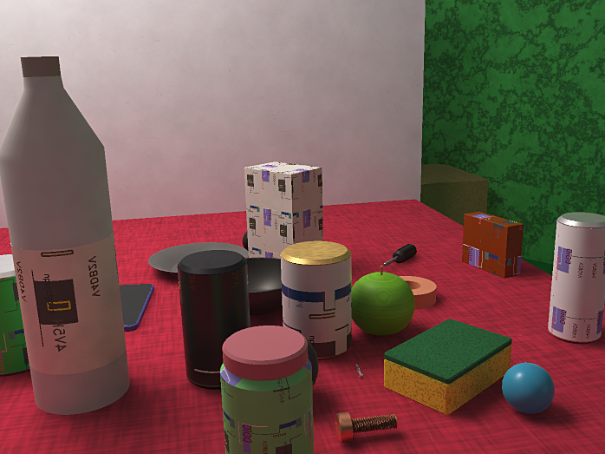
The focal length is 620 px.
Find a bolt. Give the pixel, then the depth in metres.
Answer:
(361, 424), 0.502 metres

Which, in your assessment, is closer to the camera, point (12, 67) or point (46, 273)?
point (46, 273)

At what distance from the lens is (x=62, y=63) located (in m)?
1.16

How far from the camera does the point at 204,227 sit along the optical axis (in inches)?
46.26

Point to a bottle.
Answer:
(62,247)

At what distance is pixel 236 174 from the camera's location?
1278 mm

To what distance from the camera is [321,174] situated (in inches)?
34.38

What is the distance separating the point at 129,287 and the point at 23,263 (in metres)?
0.33

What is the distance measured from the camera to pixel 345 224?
3.849 feet

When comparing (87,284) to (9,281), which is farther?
(9,281)

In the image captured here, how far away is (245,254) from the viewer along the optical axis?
0.94m

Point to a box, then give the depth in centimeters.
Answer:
[282,207], 85.2 centimeters

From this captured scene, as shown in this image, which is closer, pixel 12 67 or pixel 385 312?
pixel 385 312

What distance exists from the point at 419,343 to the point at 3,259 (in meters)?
0.44

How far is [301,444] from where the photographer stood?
433mm

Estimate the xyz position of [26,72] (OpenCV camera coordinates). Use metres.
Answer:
(-0.228, -0.127, 0.503)

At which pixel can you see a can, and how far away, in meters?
(318, 295), 0.619 meters

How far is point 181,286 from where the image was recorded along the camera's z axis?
0.57 m

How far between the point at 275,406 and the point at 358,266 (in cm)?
53.3

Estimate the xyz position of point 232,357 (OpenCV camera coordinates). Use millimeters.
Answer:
(-47, 88, 417)

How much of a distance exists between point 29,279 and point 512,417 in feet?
1.42
